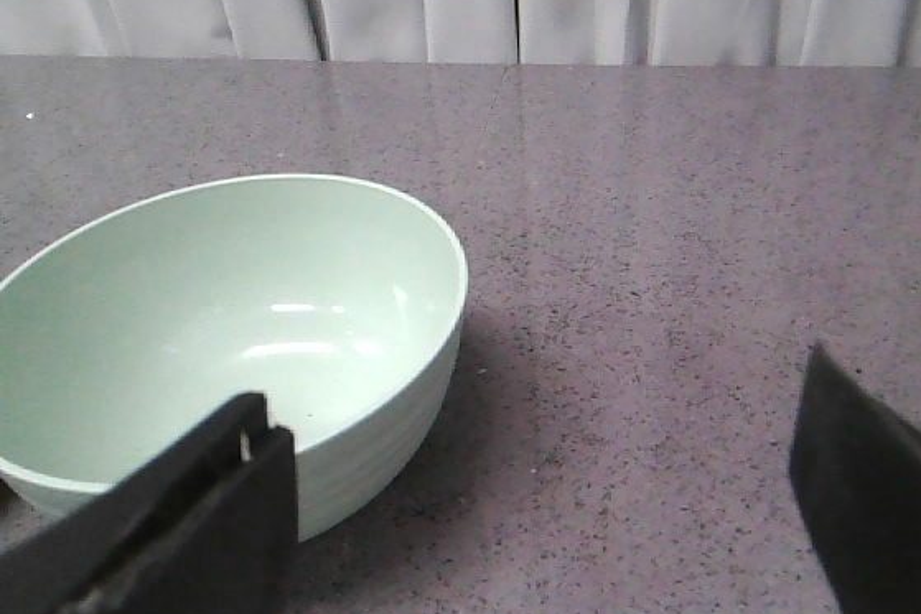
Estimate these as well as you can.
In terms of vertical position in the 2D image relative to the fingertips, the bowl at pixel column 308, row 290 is further up.
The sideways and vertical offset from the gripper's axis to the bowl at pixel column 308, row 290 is 11.9 centimeters left and 11.5 centimeters down.
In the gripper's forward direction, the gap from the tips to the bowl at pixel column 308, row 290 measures 29.3 centimeters.
